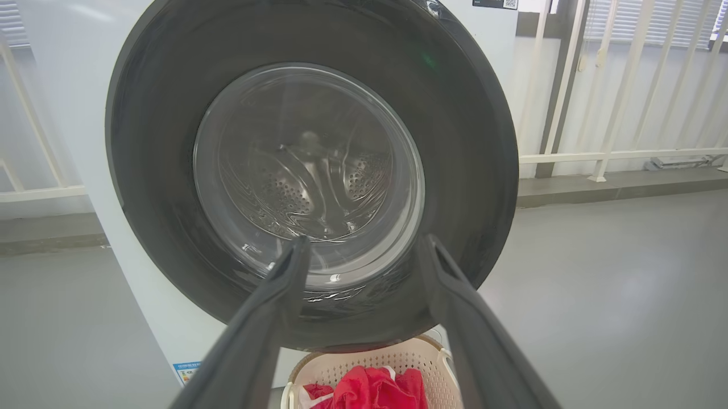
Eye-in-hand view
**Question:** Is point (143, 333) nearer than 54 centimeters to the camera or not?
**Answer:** no

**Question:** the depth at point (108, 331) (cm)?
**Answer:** 69.3 centimeters

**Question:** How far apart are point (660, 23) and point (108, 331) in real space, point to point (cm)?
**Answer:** 238.4 centimeters

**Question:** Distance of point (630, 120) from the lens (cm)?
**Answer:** 142.6 centimeters

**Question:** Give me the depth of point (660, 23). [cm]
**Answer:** 118.2 centimeters

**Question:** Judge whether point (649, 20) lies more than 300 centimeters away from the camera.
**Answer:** no

